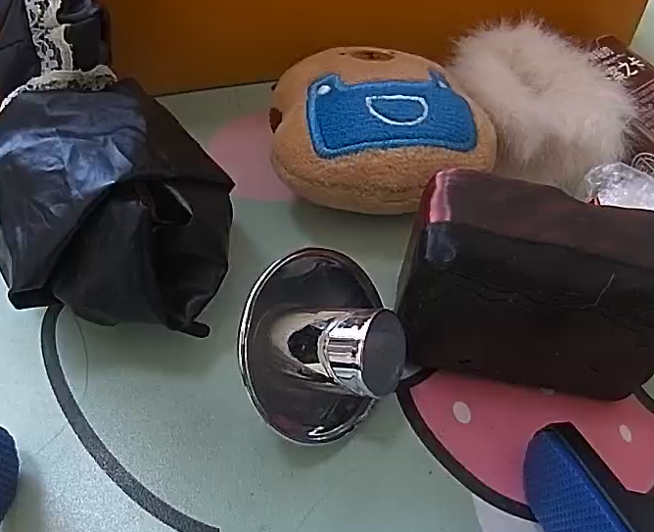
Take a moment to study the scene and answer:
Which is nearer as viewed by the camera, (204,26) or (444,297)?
(444,297)

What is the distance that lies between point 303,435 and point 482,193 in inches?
2.09

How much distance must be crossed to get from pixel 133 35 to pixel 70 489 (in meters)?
0.12

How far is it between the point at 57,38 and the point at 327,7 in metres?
0.08

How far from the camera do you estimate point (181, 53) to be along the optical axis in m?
0.16

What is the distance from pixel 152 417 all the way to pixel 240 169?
7.2 cm

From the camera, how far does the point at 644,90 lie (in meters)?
0.17

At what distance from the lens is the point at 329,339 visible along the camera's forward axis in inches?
3.90

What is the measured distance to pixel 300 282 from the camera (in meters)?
0.11

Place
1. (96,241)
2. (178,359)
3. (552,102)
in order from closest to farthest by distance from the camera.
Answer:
(96,241) → (178,359) → (552,102)

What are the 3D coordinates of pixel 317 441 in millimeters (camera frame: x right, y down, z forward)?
(-1, 32, 108)

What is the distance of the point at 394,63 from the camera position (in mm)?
140

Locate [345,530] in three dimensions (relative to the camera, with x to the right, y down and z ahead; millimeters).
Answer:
(4, 49, 105)

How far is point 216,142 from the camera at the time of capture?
163 millimetres

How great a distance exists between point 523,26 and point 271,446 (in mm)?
134

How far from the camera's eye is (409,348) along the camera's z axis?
0.383 feet

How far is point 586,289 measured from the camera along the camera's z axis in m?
0.10

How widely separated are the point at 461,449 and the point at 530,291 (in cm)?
3.8

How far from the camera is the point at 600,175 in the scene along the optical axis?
0.13 metres

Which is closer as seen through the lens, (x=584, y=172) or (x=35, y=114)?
(x=35, y=114)

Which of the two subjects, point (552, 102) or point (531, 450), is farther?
point (552, 102)

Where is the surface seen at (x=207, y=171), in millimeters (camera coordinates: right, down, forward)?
(-23, -18, 112)

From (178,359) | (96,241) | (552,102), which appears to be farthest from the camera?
(552,102)
